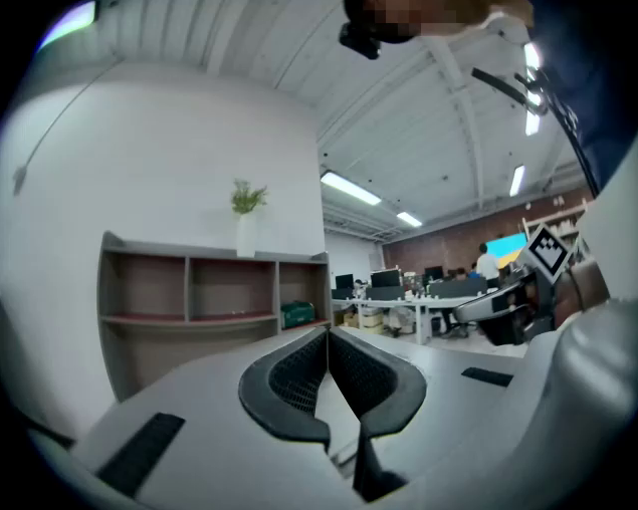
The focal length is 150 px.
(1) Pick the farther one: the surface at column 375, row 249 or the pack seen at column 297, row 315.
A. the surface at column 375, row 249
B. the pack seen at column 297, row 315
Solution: A
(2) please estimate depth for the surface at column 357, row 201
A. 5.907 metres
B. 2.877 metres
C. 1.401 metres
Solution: B
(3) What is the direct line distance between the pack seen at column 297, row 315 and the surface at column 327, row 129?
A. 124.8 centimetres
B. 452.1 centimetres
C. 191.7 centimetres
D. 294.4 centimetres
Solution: C
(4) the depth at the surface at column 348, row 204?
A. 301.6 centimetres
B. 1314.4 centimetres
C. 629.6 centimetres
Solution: A
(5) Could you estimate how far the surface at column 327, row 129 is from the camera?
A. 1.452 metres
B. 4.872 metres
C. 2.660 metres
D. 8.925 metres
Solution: A
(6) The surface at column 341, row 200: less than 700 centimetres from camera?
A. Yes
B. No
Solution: A
